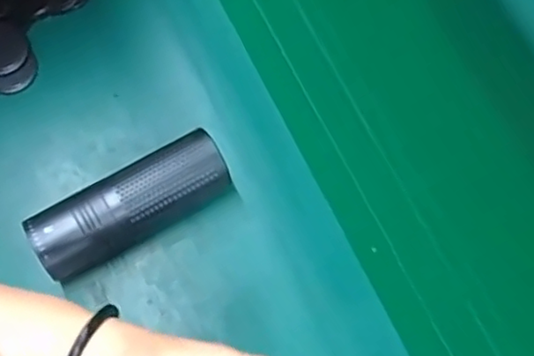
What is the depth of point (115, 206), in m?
0.489
